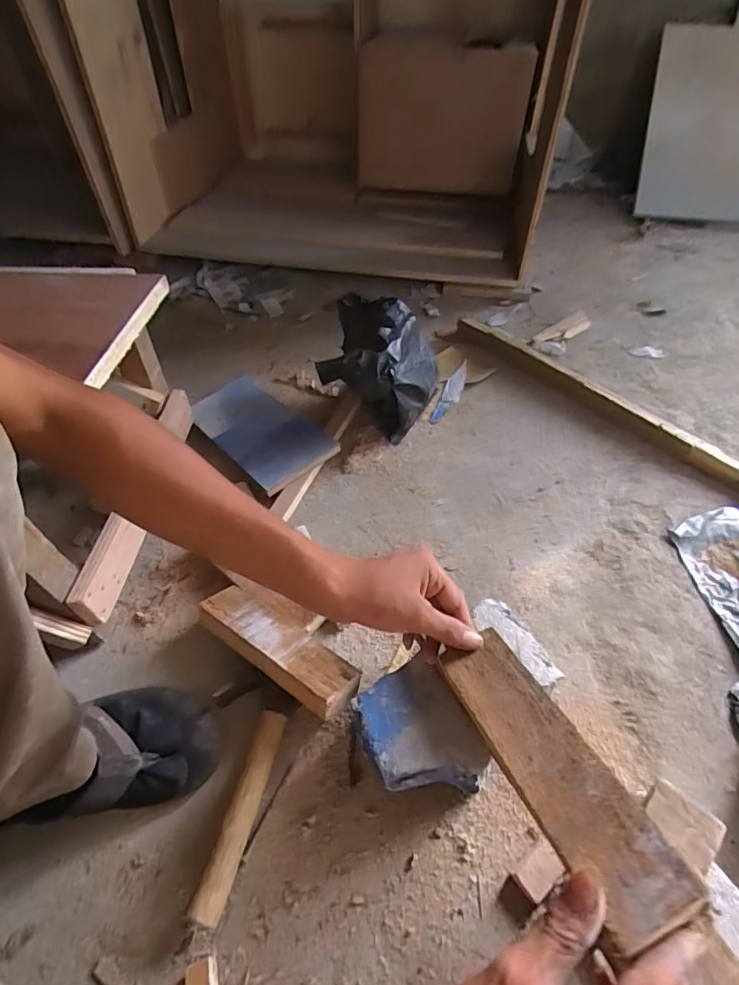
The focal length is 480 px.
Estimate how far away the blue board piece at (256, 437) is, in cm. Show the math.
Edge pixels: (218, 389), (305, 473)
True size ≈ 20.0 cm
Apparent size = √((305 − 218)² + (473 − 389)²) = 121 px
Distance from the camera = focal length × true size / apparent size = 480 × 20.0 / 121 = 79.3 cm
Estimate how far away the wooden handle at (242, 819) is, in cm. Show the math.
Edge pixels: (279, 711), (200, 927)
True size ≈ 21.7 cm
Apparent size = √((279 − 200)² + (927 − 711)²) = 230 px
Distance from the camera = focal length × true size / apparent size = 480 × 21.7 / 230 = 45.3 cm
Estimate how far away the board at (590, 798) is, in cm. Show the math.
Edge pixels: (485, 629), (665, 938)
True size ≈ 23.0 cm
Apparent size = √((665 − 485)² + (938 − 629)²) = 358 px
Distance from the camera = focal length × true size / apparent size = 480 × 23.0 / 358 = 30.8 cm
